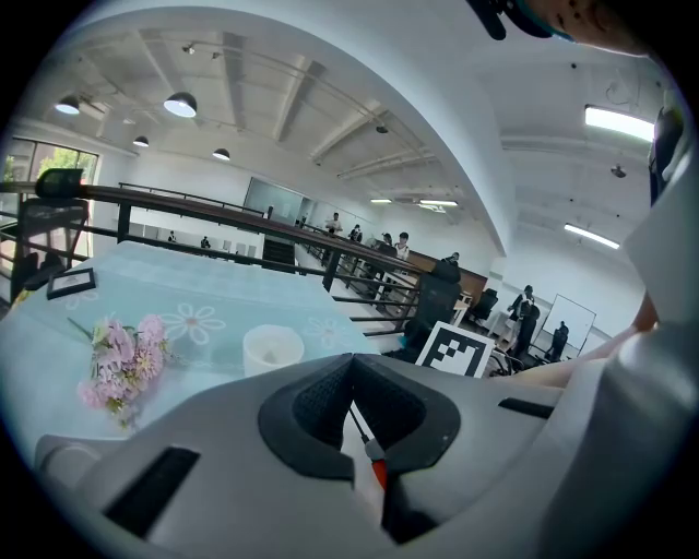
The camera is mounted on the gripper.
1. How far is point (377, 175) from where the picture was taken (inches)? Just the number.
200.2
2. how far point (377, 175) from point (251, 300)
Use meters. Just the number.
5.933
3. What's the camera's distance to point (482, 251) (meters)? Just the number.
4.231
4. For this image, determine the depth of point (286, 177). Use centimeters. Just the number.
507.0
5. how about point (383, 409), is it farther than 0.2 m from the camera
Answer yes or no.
No
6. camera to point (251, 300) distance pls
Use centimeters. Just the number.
47.8
